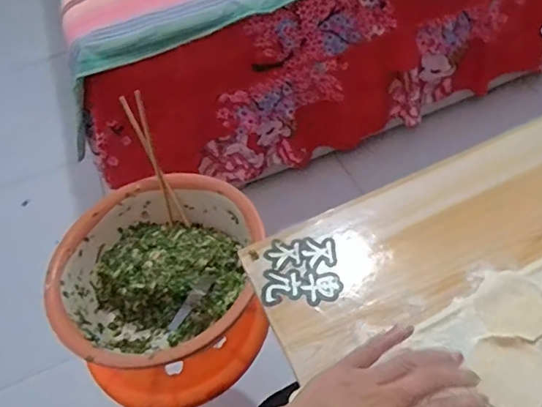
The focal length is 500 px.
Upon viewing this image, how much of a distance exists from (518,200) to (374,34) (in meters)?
0.679

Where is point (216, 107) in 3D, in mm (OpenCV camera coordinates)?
(-115, -201, 1049)

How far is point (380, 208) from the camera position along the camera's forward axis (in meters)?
0.523

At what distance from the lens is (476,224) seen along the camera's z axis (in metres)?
0.491

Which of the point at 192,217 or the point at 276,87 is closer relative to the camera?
the point at 192,217

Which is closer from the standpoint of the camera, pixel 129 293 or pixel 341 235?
pixel 341 235

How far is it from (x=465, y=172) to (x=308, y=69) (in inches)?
23.91

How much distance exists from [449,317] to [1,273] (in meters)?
1.354

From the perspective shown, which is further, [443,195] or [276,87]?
[276,87]

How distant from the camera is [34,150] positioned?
1.438 meters

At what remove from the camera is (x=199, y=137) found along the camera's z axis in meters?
1.081

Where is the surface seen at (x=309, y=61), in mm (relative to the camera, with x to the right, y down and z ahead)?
(83, -304, 1055)

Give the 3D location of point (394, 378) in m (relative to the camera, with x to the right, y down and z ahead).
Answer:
(0.087, 0.122, 0.344)

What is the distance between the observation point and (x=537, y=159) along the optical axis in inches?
20.82

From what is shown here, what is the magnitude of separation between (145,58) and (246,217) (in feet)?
1.283

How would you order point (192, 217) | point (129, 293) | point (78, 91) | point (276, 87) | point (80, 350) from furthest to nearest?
point (276, 87) → point (78, 91) → point (192, 217) → point (129, 293) → point (80, 350)

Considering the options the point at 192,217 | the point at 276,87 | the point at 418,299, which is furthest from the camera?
the point at 276,87

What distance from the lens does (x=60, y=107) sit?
1.540m

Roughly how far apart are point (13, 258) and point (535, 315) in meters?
1.383

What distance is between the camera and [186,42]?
0.932 meters

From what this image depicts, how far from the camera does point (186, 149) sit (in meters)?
1.091

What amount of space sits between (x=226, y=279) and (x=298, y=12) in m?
0.563

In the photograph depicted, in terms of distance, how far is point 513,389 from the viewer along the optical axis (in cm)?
38.2
